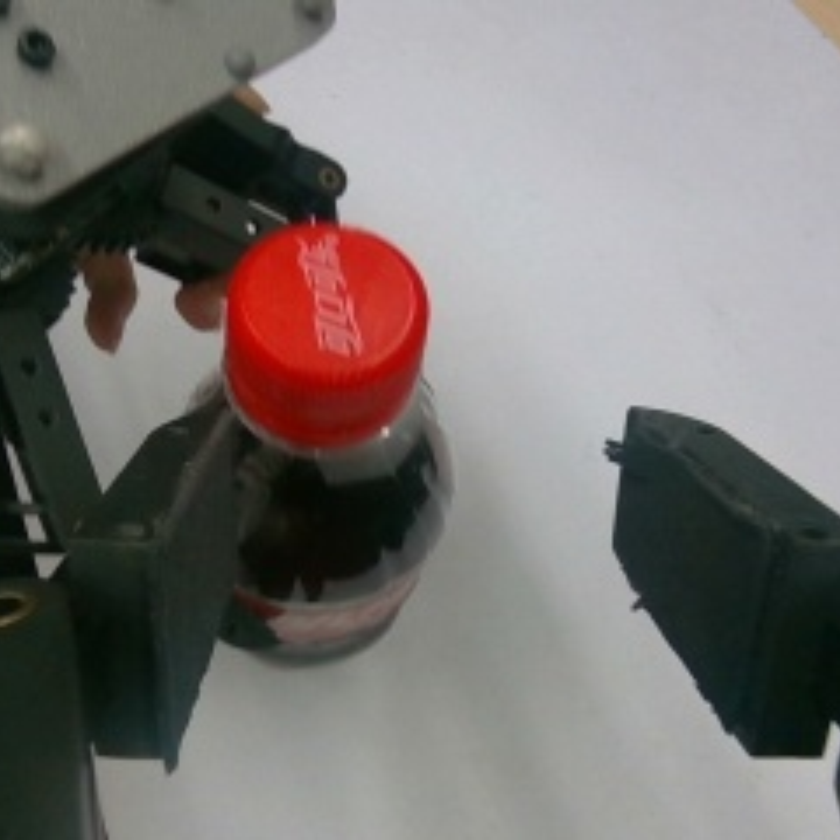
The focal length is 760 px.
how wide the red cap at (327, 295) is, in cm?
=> approximately 2.9 centimetres
